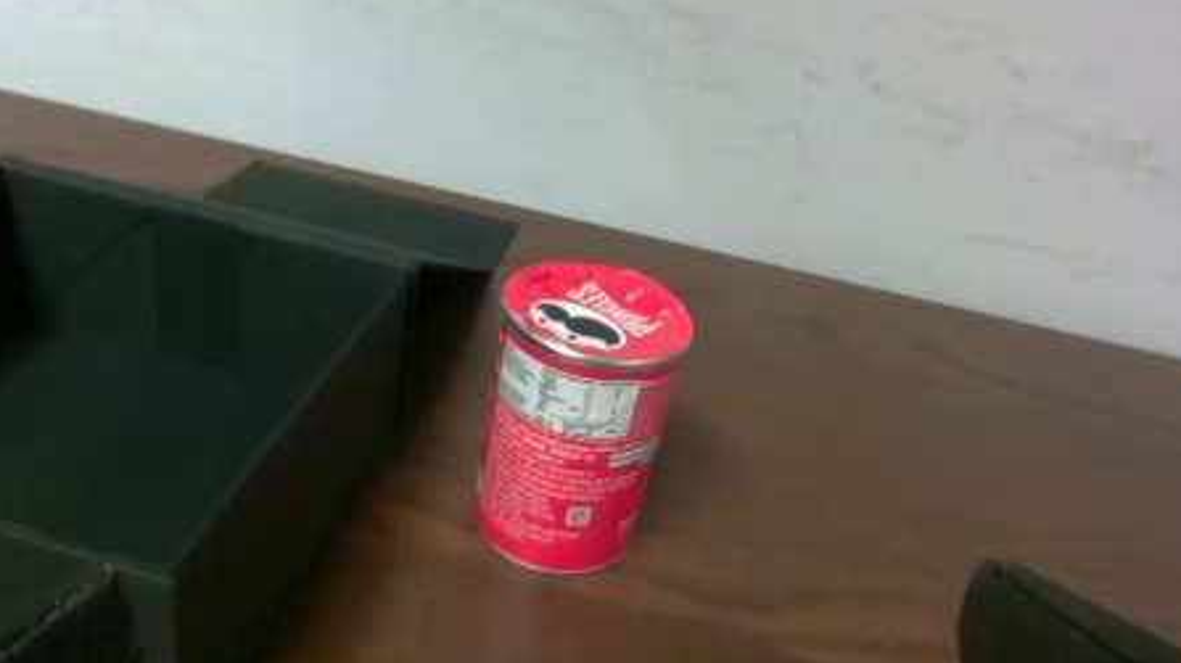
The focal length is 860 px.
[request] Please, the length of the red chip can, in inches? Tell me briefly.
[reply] Best guess, 4.6 inches.
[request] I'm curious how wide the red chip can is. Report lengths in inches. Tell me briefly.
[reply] The red chip can: about 2.4 inches.
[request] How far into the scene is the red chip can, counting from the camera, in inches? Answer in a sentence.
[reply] It's 11.9 inches away.
